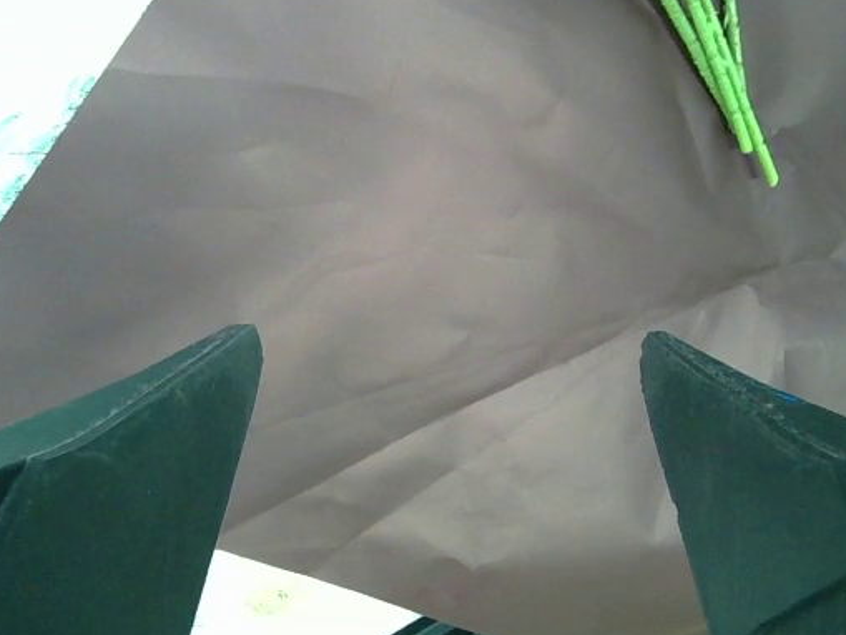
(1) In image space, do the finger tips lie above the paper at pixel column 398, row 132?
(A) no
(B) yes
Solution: A
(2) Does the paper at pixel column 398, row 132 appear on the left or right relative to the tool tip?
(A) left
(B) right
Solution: A
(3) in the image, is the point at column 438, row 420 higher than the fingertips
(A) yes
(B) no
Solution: B
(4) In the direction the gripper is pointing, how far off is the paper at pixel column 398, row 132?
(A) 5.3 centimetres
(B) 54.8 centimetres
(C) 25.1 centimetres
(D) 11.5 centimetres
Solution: D
